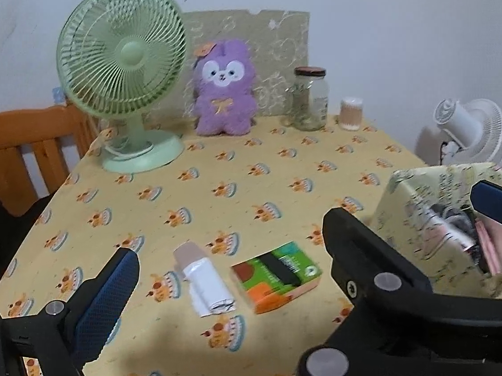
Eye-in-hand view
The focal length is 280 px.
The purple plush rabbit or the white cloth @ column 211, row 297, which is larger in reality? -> The purple plush rabbit
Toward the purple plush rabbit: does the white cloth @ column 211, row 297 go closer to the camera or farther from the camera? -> Farther
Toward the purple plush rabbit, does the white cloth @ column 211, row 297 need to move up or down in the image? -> Up
